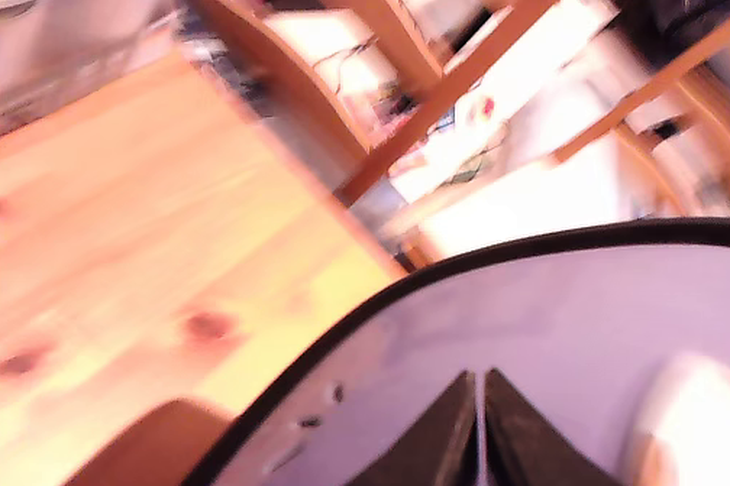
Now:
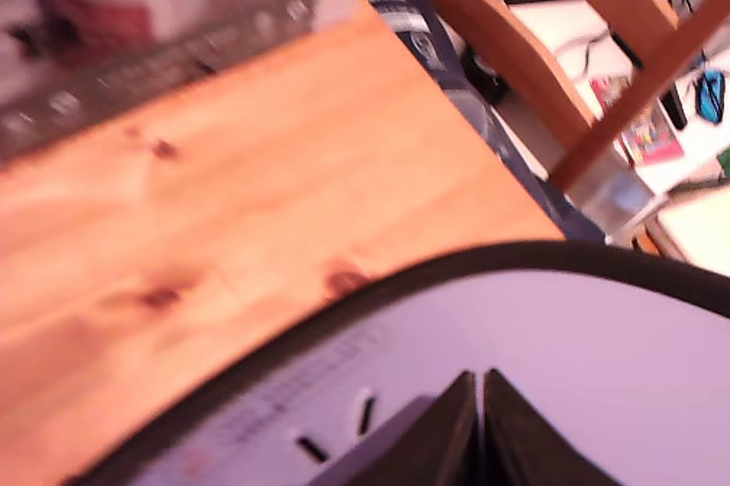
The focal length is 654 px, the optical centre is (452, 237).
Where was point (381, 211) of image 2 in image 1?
[223, 253]
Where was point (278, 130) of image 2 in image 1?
[107, 180]
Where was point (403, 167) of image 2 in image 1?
[235, 208]
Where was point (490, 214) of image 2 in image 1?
[318, 246]
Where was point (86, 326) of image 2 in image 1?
out of view
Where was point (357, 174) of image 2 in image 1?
[193, 218]
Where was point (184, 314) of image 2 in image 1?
[50, 377]
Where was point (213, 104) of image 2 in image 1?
[33, 156]
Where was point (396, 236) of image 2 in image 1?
[240, 274]
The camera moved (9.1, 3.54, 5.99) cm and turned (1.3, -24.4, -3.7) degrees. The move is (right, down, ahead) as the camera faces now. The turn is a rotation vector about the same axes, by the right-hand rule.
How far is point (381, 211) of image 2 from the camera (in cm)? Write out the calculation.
Match in image 1: (223, 253)
Lens distortion: small
Without the rotation = (223, 253) rotated by (-1.3, 24.4, 3.7) degrees = (509, 262)
Disparity in x = 509 - 381 = 128 px
Pixels from centre = 509 - 452 = 57 px
Depth = (focal length * move right - pixels from centre * move ahead) / disparity = (654 * 9.1 - 57 * 5.99) / 128 = (5951.4 - 341.43) / 128 = 5609.97 / 128 = 43.8 cm
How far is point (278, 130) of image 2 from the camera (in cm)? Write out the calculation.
Match in image 1: (107, 180)
Lens distortion: small
Without the rotation = (107, 180) rotated by (-1.3, 24.4, 3.7) degrees = (416, 190)
Disparity in x = 416 - 278 = 138 px
Pixels from centre = 416 - 452 = -36 px
Depth = (focal length * move right - pixels from centre * move ahead) / disparity = (654 * 9.1 - (-36) * 5.99) / 138 = (5951.4 - (-215.64)) / 138 = 6167.04 / 138 = 44.7 cm
